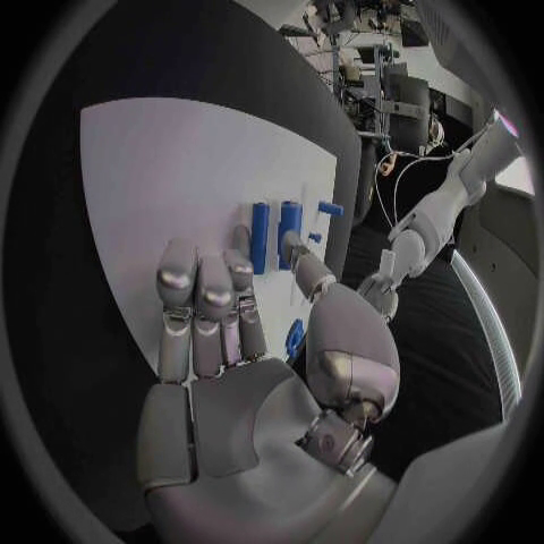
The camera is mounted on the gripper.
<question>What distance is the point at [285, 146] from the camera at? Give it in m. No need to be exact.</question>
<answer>That's 0.16m.</answer>
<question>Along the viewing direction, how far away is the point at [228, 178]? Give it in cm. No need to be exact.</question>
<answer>12cm.</answer>
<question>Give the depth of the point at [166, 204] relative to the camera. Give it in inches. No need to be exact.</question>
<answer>The point at [166, 204] sits about 3in away.</answer>
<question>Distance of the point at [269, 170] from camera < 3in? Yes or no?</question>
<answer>No.</answer>
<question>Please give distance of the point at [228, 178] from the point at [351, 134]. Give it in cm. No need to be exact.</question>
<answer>~48cm</answer>
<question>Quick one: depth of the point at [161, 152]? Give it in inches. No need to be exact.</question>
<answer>That's 3in.</answer>
